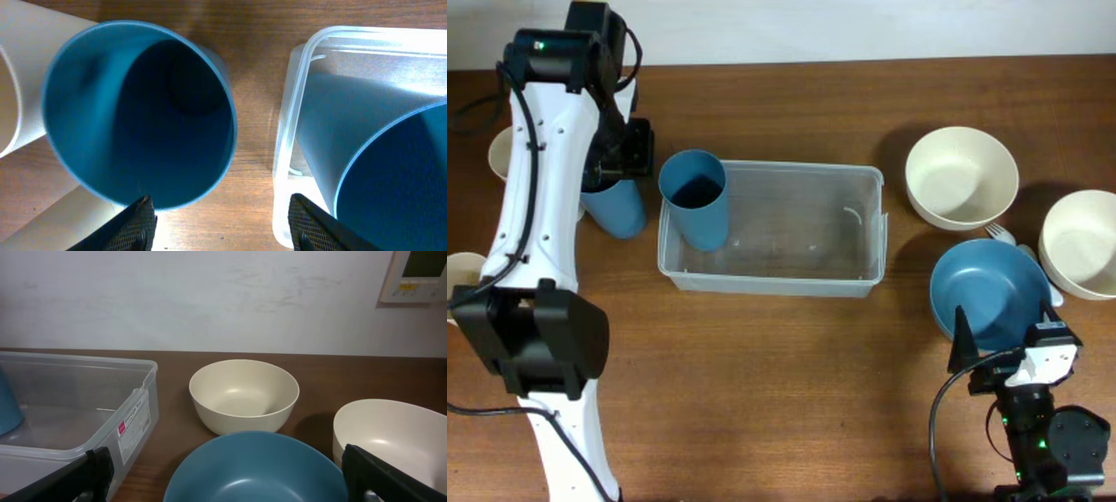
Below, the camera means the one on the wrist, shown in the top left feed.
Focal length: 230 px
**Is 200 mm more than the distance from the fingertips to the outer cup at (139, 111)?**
yes

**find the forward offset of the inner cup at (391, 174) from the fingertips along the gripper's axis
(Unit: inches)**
Something like 2 in.

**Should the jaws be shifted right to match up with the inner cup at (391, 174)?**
yes

